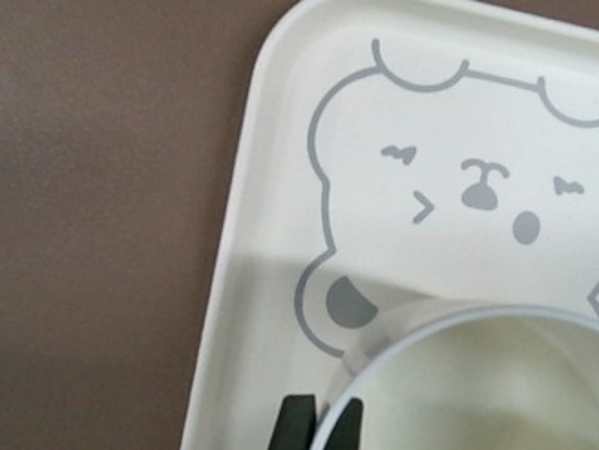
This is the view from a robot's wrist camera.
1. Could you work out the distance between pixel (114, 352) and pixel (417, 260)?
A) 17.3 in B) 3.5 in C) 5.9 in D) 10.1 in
B)
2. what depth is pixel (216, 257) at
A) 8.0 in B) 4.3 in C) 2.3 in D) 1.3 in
A)
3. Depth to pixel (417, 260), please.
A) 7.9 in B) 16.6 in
A)
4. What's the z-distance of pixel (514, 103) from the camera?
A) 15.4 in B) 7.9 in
B)
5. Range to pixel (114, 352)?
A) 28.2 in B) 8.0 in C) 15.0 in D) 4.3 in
B)
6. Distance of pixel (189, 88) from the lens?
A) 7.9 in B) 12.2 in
A)
